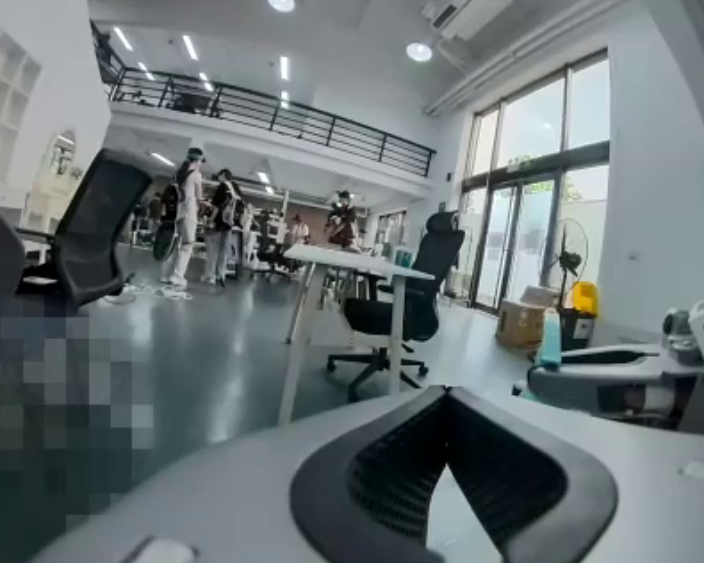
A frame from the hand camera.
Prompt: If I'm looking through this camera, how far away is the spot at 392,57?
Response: 16.5 feet

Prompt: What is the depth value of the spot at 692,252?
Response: 3.6 feet

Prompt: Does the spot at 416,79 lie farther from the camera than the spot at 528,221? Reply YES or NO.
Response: YES

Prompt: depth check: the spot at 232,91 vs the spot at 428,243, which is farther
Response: the spot at 232,91

